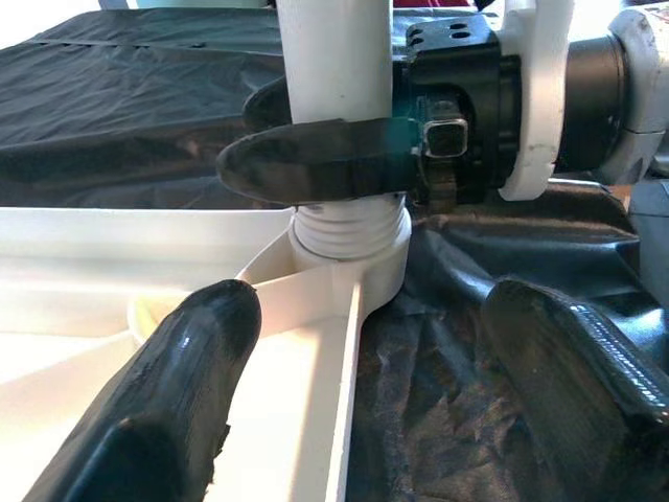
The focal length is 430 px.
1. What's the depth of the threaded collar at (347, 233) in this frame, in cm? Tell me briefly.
Somewhere near 18.4 cm.
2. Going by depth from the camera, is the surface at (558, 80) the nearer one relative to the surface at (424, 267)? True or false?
True
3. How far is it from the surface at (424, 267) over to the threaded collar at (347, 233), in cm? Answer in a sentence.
The distance is about 6.6 cm.
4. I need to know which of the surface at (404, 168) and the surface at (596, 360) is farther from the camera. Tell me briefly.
The surface at (404, 168), I'd say.
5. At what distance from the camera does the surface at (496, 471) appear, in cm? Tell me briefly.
15.2 cm.
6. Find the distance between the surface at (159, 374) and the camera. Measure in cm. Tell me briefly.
About 6.3 cm from the camera.
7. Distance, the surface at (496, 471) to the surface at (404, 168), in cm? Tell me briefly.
Estimated: 11.2 cm.
